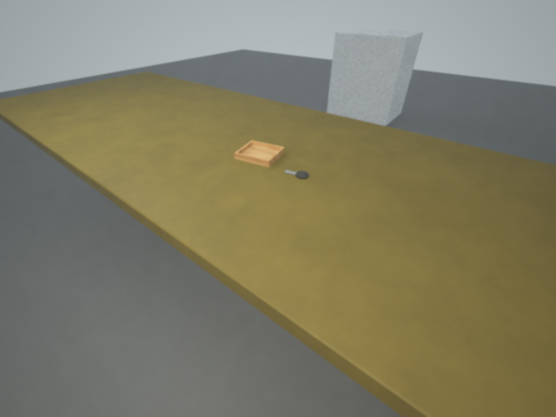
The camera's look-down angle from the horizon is 38 degrees.
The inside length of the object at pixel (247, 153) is 2.6 in.
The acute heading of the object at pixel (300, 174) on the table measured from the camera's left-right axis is 15 degrees.
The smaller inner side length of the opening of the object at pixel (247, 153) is 2.3 in.
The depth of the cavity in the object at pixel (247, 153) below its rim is 0.3 in.
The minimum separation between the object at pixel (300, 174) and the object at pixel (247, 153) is 1.3 in.
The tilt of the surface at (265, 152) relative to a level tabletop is 1 degree.
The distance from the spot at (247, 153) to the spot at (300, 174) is 5.0 in.
